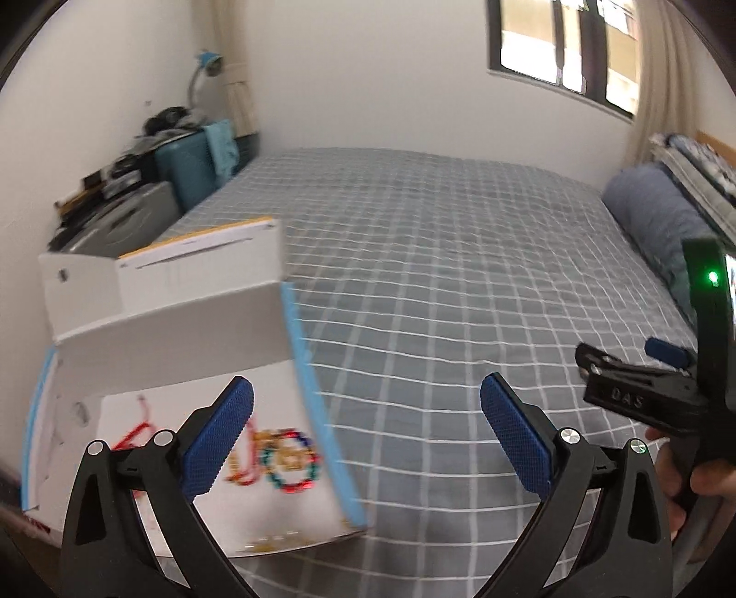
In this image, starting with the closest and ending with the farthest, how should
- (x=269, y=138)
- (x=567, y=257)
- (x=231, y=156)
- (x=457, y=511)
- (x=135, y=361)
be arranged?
(x=457, y=511), (x=135, y=361), (x=567, y=257), (x=231, y=156), (x=269, y=138)

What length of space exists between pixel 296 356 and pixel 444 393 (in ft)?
0.588

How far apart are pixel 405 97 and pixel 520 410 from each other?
3.689 feet

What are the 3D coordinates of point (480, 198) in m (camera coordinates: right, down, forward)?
(0.344, -0.310, 0.757)

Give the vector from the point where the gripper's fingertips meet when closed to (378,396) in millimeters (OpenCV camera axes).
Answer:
(14, 67, 164)

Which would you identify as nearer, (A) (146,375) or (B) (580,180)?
(A) (146,375)

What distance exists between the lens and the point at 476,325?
0.380 m

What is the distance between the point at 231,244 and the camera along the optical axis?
1.469 ft

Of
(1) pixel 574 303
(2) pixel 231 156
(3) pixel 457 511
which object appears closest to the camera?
(3) pixel 457 511

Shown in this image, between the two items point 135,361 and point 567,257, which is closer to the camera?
point 135,361

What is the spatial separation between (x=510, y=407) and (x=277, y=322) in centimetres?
25.5

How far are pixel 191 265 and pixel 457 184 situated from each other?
777 millimetres

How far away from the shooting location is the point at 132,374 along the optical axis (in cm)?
25.8

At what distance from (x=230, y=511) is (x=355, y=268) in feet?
1.357

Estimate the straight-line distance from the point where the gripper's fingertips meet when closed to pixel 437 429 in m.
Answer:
0.179

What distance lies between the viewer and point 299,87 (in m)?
0.883

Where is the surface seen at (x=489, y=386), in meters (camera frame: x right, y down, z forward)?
(0.049, 0.034, 0.102)

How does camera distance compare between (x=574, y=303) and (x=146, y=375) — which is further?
(x=574, y=303)

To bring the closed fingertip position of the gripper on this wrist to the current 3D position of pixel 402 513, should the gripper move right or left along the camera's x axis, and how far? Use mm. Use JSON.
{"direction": "right", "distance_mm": 33}

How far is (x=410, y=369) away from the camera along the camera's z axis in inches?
12.79

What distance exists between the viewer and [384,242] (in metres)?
0.573

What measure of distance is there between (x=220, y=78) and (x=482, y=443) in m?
1.427

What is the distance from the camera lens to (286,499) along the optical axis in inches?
8.17

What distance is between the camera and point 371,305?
417 mm

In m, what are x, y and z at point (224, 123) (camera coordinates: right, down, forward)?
(-0.556, -0.707, 0.849)

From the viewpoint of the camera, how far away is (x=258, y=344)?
11.93 inches

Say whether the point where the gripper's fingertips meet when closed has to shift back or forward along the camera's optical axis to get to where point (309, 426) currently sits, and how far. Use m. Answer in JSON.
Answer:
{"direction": "forward", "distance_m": 0.139}
